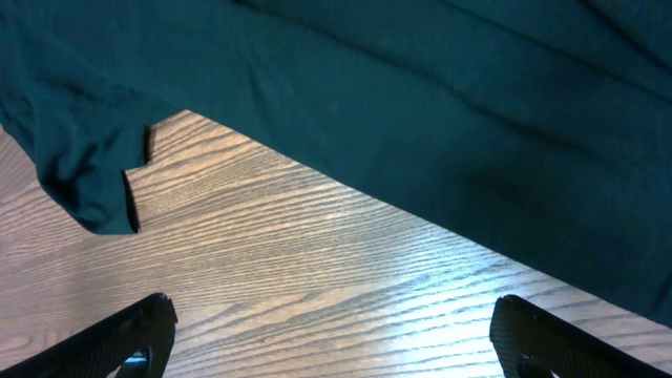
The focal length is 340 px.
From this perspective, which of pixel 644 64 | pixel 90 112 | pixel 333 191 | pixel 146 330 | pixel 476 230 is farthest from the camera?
pixel 90 112

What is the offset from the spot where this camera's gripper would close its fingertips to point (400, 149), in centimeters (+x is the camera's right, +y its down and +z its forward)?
(3.9, -5.7, 10.3)

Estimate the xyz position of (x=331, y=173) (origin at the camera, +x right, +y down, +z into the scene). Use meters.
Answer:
(-0.001, -0.009, 0.216)

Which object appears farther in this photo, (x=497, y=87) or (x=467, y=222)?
(x=467, y=222)

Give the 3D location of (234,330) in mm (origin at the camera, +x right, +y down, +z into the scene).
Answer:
(-84, 122, 290)

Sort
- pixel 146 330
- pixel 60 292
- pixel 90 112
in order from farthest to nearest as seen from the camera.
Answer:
1. pixel 60 292
2. pixel 90 112
3. pixel 146 330

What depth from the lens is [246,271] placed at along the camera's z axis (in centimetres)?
26.8

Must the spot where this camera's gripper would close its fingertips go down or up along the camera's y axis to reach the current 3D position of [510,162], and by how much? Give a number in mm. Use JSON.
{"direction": "up", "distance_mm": 48}

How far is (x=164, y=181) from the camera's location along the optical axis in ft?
0.903

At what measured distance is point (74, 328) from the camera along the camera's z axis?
38.8 cm

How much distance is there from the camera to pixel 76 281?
0.362 meters

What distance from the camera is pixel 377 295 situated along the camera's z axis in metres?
0.230

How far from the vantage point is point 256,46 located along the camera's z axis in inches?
8.08

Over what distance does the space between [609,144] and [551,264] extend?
67 mm

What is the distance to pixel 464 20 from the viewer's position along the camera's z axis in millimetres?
170

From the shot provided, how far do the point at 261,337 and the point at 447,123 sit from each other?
0.726 feet

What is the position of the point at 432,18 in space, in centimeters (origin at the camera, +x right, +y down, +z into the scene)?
(5.1, -8.8, 17.5)

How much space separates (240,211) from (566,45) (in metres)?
0.219

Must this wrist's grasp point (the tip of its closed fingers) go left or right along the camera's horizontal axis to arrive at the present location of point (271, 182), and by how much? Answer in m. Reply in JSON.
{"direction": "left", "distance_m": 0.043}

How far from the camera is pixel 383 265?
0.729 ft

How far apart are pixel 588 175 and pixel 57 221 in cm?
44.9

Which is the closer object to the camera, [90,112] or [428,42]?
[428,42]

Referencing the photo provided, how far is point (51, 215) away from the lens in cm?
34.8

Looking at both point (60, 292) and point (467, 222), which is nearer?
point (467, 222)

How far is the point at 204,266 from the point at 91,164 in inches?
5.08

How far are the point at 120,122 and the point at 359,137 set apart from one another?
0.189 m

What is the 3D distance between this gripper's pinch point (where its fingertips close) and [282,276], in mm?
169
